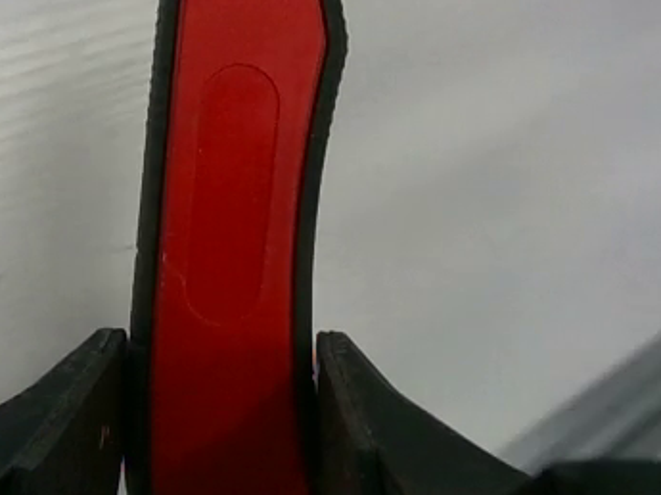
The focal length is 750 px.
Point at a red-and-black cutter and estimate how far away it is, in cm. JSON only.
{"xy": [250, 50], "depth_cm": 12.3}
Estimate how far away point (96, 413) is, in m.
0.115
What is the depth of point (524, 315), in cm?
27.0
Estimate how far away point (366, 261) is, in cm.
24.3
